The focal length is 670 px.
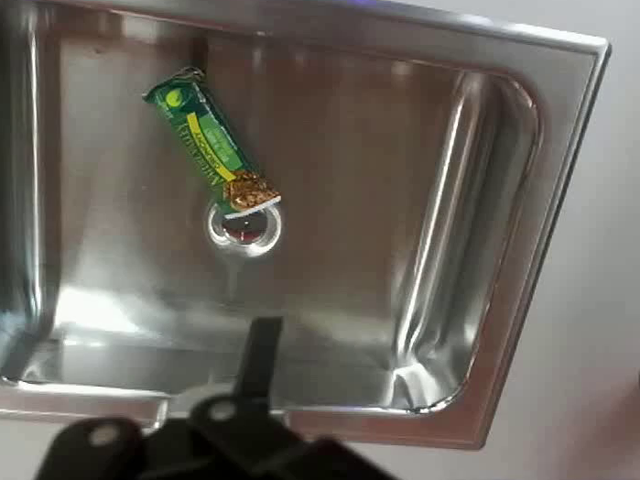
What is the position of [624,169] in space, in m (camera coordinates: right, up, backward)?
(0.238, 0.054, -0.521)

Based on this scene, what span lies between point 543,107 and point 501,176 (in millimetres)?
79

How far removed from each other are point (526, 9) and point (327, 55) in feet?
0.544

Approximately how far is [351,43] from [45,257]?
343mm

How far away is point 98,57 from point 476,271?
362 mm

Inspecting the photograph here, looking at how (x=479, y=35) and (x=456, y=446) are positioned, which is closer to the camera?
(x=479, y=35)

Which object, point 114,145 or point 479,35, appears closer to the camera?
point 479,35

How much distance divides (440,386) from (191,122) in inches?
12.91

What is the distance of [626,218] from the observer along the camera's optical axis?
0.540m

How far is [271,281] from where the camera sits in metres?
0.644

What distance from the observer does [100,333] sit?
2.113ft

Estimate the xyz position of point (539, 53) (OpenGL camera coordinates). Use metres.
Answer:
(0.154, 0.130, -0.475)

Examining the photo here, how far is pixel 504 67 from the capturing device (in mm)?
477

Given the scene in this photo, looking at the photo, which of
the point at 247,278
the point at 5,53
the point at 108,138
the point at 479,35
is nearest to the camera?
the point at 479,35

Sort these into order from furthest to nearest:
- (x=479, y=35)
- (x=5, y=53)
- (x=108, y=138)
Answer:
(x=108, y=138)
(x=5, y=53)
(x=479, y=35)

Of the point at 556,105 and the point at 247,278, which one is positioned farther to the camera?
the point at 247,278

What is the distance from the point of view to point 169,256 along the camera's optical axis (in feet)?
2.057

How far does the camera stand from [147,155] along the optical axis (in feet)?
1.933

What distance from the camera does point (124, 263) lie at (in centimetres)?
62.6

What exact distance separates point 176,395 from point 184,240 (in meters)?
0.140

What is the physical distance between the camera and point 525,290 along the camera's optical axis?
550 millimetres

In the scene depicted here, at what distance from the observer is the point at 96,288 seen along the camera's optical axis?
634 millimetres

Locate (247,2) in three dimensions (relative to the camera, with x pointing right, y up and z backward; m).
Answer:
(-0.046, 0.153, -0.444)
